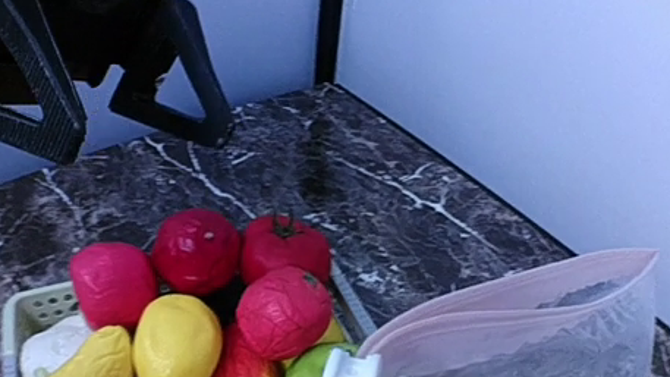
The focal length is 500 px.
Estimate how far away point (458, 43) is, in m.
0.685
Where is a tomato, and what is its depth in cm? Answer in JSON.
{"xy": [277, 241], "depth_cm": 39.9}
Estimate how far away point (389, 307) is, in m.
0.514
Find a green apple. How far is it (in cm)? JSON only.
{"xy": [304, 376], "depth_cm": 33.6}
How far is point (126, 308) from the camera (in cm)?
33.7
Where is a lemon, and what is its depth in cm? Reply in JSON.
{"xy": [176, 342], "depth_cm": 31.5}
